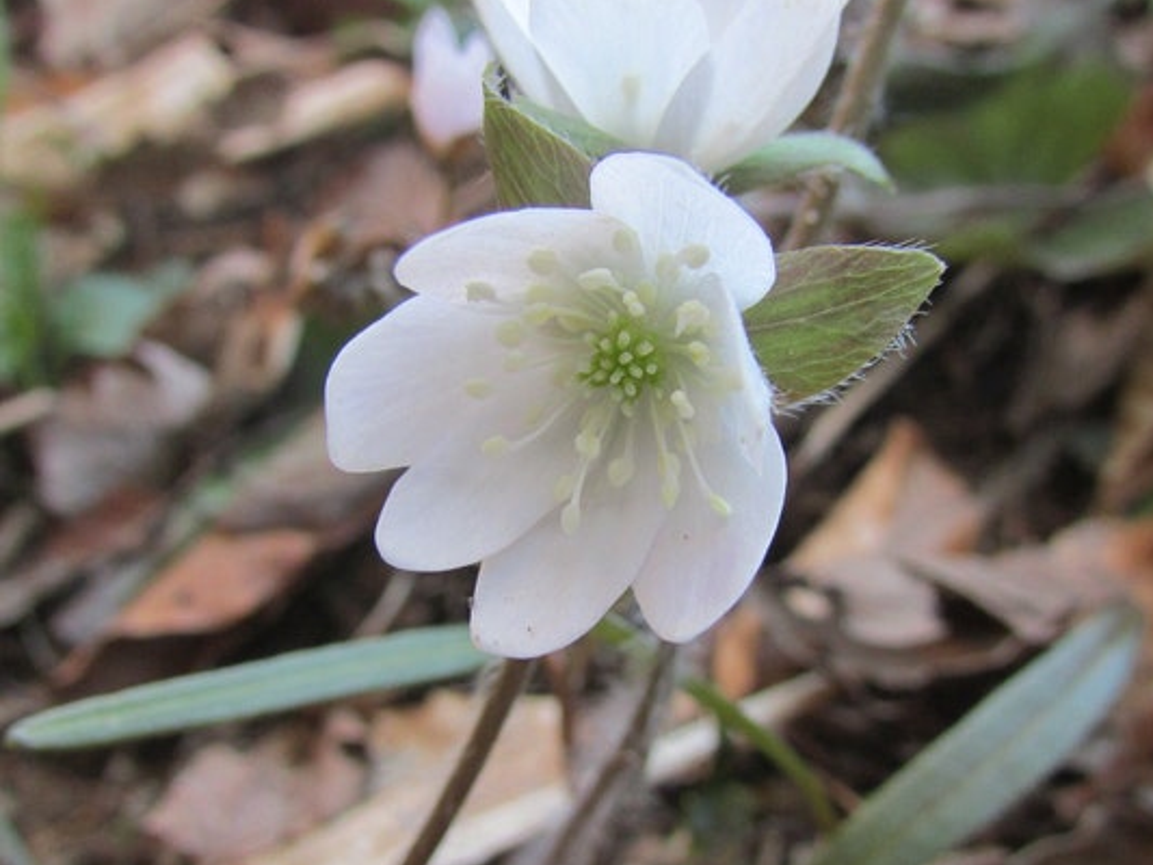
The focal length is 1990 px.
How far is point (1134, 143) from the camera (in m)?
0.171
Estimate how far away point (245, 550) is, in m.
0.145
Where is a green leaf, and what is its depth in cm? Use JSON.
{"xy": [933, 801], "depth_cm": 11.1}
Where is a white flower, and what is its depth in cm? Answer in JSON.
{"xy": [576, 409], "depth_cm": 9.2}
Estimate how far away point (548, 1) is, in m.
0.084
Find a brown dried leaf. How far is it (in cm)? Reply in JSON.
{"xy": [416, 792], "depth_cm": 13.0}
